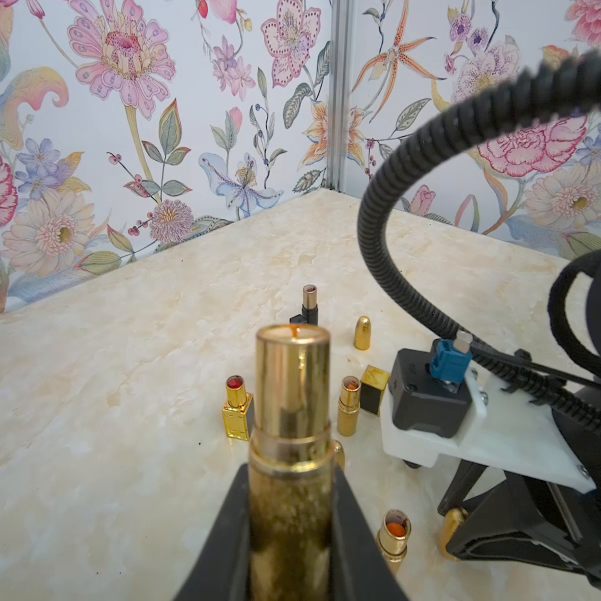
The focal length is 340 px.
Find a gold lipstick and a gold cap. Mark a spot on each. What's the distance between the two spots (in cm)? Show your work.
Gold lipstick: at (290, 452), depth ≈ 7.2 cm
Gold cap: at (293, 345), depth ≈ 7.1 cm
Difference across the image ≈ 2.1 cm
Depth difference = 7.2 - 7.1 = 0.1 cm
Total distance = √(difference across the image² + depth difference²) = √(2.1² + 0.1²) = 2.1 cm
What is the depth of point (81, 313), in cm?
48.0
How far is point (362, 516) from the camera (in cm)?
7.3
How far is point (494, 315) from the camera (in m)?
0.456
